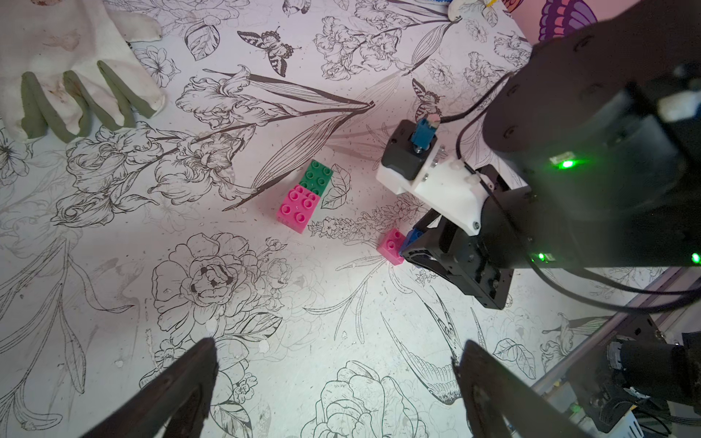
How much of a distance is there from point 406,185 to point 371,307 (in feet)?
0.520

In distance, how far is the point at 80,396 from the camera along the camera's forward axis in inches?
8.34

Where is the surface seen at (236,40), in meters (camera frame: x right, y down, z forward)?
(-0.152, -0.243, 0.365)

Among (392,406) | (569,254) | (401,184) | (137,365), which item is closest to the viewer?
(569,254)

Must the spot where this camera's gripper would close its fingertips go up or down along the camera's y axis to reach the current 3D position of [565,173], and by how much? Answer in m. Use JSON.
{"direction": "up", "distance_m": 0.066}

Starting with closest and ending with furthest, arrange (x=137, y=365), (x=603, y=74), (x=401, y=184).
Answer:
(x=603, y=74) < (x=401, y=184) < (x=137, y=365)

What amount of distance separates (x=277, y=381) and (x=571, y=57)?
1.023ft

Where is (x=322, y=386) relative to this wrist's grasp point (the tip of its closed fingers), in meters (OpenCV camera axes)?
(-0.017, 0.118, 0.162)

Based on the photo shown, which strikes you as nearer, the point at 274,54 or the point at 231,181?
the point at 231,181

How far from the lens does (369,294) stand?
0.978 feet

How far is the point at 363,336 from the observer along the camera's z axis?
282 mm

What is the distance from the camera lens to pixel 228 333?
25.2cm

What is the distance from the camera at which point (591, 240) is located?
0.443 feet

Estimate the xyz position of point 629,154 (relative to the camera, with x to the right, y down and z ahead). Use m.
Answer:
(0.102, -0.020, 0.086)

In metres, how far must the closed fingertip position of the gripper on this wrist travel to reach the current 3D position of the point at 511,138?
0.119

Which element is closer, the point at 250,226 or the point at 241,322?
the point at 241,322

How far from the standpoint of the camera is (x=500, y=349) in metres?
0.317

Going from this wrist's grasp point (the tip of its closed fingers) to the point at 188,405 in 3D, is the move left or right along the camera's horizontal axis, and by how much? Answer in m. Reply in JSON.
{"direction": "left", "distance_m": 0.051}

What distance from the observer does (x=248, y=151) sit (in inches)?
12.45

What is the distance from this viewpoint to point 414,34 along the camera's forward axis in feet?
1.539

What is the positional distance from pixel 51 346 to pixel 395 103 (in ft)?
1.588

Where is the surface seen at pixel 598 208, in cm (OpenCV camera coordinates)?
(11.0, -0.3, 10.4)

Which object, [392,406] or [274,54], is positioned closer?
[392,406]

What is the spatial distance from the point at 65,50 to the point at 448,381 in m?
0.579

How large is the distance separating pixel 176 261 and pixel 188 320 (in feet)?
0.192

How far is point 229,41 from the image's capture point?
0.362 meters

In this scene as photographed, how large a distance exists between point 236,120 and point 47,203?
0.675 feet
